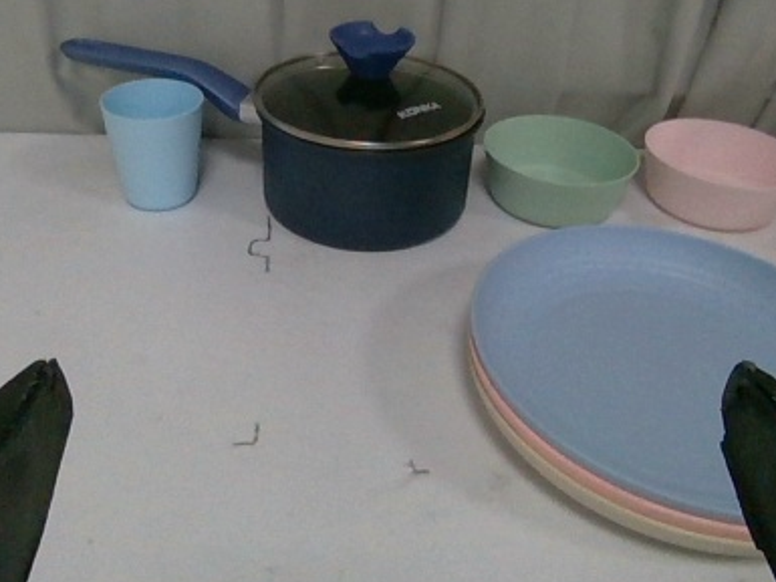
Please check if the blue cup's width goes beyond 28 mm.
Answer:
yes
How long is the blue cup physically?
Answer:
about 104 mm
